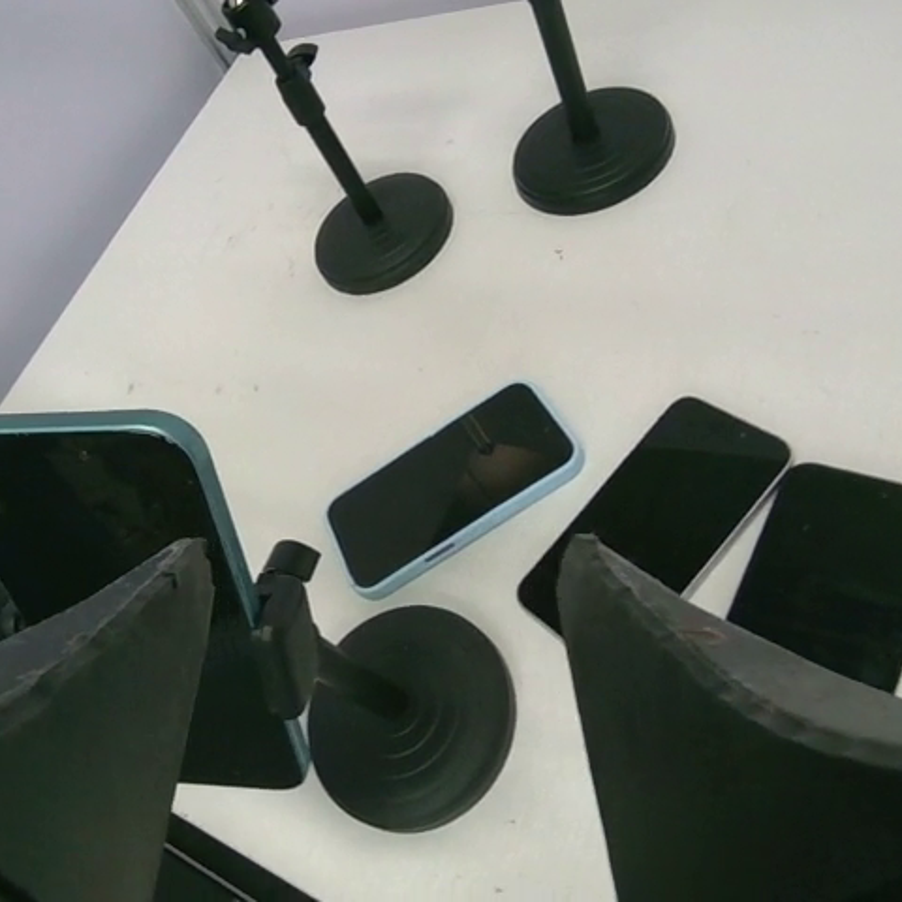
What's the approach-axis offset to the black phone stand at column 414, row 713 from the fingertips? (in centimeters) Roughly is fine. Answer: 8
Quick one: is the wider phone at column 81, row 489 leftward of the tool tip? Answer: Yes.
In this wrist-cam shot, is the black phone stand at column 414, row 713 on the left or the right side of the fingers? Answer: right
Please say distance from gripper finger tip until the light blue case at column 442, row 553. (in centimeters) Roughly is fine. Answer: 31
What is the forward (approach-axis) distance from the jaw tips to the wider phone at column 81, row 489? (in centimeters) Roughly is fine. Answer: 4
